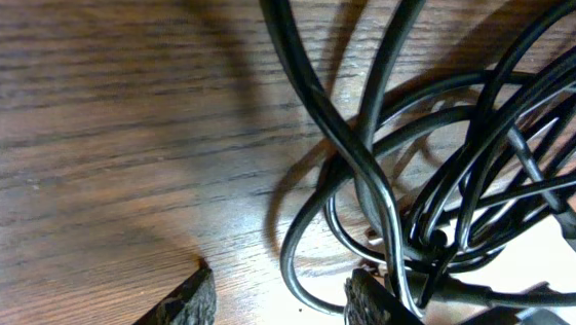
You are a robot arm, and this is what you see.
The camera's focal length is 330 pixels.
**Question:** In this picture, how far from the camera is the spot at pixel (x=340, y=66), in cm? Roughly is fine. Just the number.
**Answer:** 7

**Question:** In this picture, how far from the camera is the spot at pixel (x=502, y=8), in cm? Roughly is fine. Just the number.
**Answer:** 7

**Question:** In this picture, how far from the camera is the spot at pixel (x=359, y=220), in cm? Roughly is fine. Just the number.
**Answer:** 11

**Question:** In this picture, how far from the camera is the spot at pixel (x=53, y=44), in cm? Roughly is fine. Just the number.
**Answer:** 4

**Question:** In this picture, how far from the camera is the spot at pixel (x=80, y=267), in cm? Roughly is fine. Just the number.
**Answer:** 7

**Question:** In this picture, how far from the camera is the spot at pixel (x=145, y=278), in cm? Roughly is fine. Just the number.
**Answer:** 8

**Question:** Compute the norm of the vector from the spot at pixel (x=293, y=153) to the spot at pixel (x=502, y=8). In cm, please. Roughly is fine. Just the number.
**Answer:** 6

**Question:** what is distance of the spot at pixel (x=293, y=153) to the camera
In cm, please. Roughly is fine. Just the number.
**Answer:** 8

